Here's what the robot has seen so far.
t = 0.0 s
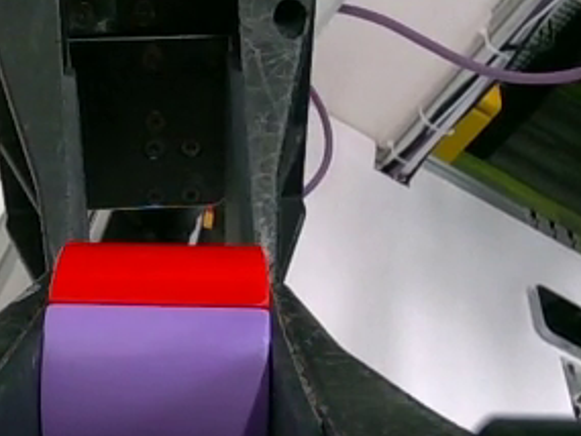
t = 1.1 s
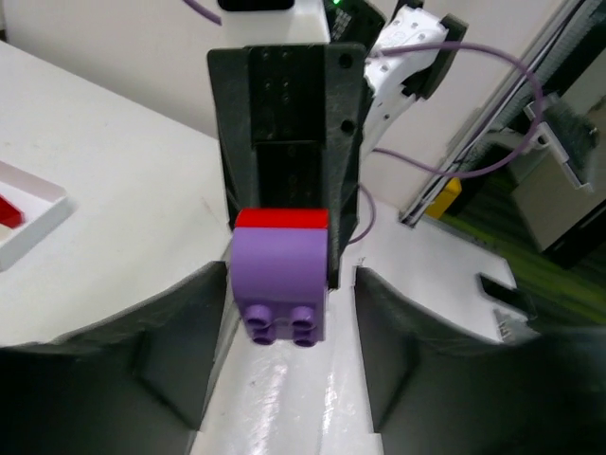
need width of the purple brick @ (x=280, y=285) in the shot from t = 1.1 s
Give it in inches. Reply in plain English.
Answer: 1.2 inches wide.
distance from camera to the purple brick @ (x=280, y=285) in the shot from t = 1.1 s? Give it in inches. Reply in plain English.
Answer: About 4.8 inches.
